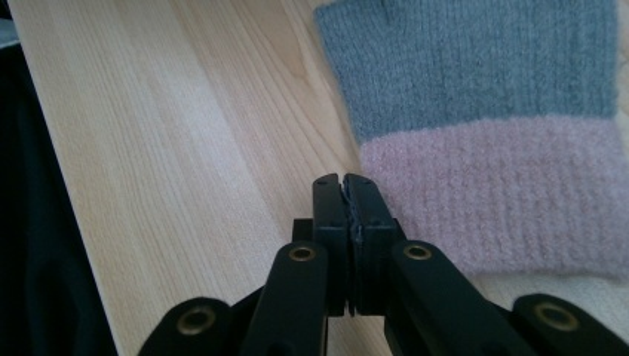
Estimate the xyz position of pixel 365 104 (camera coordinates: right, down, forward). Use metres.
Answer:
(0.020, -0.028, 0.124)

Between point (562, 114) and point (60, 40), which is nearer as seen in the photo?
point (562, 114)

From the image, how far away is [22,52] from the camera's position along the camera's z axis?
0.563ft

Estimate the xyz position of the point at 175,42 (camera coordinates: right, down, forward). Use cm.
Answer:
(-6.6, -6.5, 15.4)

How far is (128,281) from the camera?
0.440 ft

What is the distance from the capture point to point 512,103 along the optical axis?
0.11 m

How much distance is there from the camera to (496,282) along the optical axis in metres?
0.11

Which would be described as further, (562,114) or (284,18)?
(284,18)

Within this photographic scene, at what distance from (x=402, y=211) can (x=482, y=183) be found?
2.7cm

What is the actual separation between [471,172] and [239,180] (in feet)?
0.29

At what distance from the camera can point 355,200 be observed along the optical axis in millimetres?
84

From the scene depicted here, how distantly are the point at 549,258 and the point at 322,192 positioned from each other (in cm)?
7.0

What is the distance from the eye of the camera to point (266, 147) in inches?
5.33

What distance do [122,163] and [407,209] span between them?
0.412ft

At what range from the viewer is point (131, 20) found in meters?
0.16

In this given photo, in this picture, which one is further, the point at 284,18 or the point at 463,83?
the point at 284,18

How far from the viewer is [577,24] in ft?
0.38

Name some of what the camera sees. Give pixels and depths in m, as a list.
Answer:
- glove (490, 134): 0.107 m
